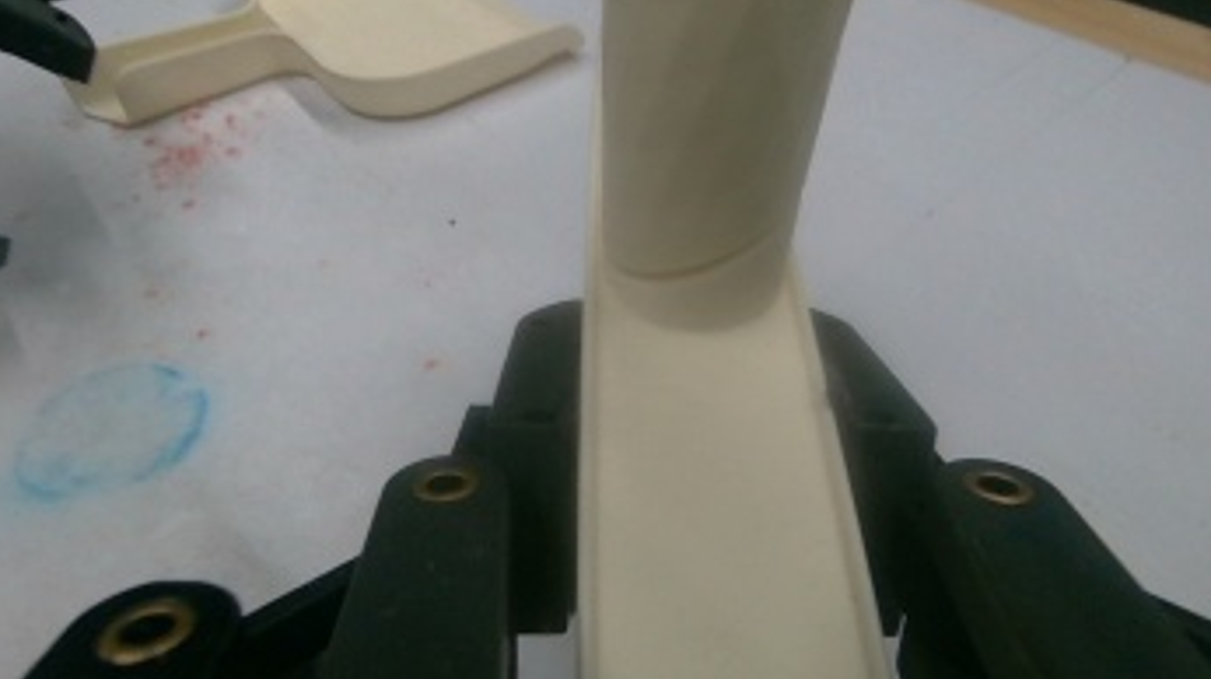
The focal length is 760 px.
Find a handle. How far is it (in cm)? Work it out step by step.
Location: (166, 71)
Endpoints: (75, 100), (281, 32)
Size in the image = √((281 − 75)² + (100 − 32)²) = 217 px
Real size ≈ 8.6 cm
Depth = focal length × real size ÷ size in the image = 760 × 8.6 ÷ 217 = 30.1 cm
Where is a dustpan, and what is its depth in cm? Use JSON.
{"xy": [365, 19], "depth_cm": 35.9}
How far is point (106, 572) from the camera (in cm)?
17.6
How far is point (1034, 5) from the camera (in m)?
0.39
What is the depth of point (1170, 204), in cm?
25.8
